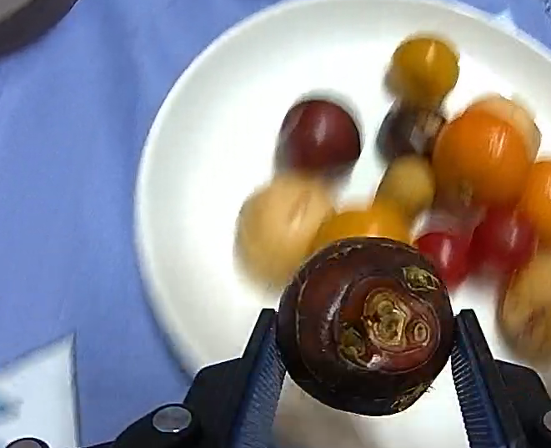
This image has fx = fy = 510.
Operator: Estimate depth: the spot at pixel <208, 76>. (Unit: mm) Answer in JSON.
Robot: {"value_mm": 247}
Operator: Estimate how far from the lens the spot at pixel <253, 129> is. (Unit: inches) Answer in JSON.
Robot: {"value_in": 10.2}
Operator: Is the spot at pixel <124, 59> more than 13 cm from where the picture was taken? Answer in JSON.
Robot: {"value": true}
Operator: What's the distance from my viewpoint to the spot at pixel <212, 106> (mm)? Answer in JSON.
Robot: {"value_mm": 249}
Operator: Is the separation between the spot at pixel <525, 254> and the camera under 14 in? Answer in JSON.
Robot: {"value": true}
